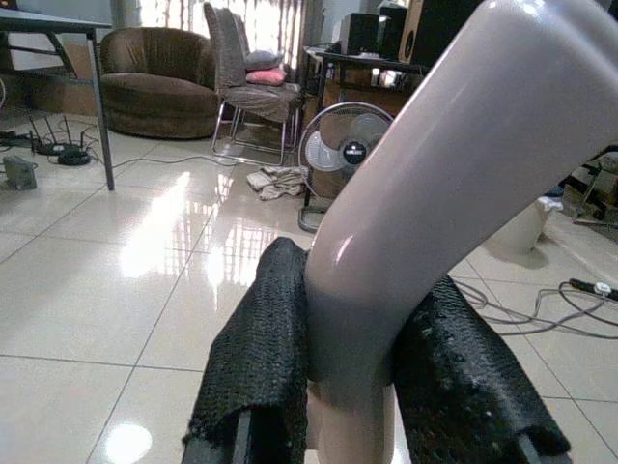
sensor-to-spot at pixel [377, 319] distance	68 millimeters
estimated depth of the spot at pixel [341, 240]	69 millimeters
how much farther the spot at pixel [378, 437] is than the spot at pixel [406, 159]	28 millimeters
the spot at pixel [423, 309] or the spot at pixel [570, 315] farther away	the spot at pixel [570, 315]
